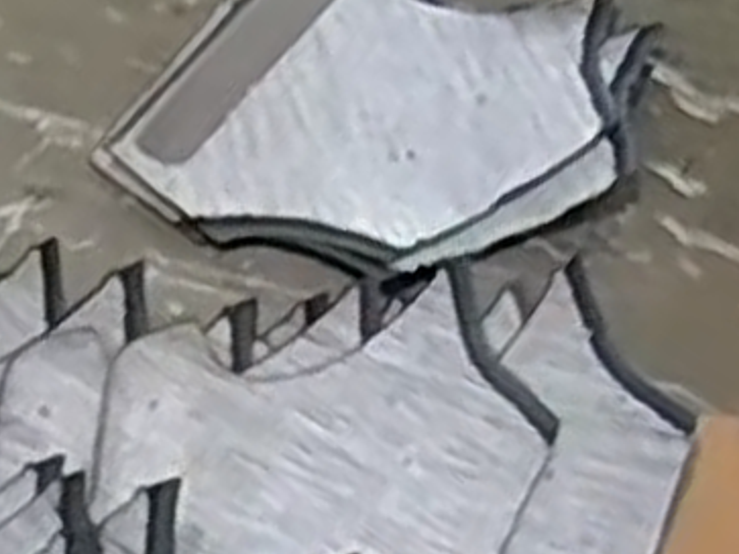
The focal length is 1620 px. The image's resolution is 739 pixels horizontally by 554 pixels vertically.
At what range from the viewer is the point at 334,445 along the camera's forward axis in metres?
0.403

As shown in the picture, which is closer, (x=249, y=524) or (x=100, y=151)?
(x=249, y=524)

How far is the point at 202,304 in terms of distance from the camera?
0.445 metres

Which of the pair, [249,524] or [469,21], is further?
[469,21]

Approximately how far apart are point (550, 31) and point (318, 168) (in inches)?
3.16

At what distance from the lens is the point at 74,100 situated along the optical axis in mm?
473

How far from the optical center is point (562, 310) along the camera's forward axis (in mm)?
414

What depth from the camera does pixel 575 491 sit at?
407 millimetres

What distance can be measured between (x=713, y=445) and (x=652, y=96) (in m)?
0.109

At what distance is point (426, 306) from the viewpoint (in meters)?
0.418

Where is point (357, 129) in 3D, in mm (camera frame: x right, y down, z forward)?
(-3, -42, 458)

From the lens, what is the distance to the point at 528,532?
0.406m

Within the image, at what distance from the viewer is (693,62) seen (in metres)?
0.471

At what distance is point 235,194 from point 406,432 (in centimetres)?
8.9

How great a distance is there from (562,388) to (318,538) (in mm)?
73

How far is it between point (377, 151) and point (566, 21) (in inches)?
2.74

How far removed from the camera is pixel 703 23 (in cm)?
47.3

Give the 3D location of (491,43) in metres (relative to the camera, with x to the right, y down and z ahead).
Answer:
(0.036, -0.068, 0.467)

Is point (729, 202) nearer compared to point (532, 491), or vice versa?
point (532, 491)

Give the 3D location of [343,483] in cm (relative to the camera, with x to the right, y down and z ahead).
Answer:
(-0.6, 5.1, 40.1)

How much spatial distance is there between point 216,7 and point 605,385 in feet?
0.538
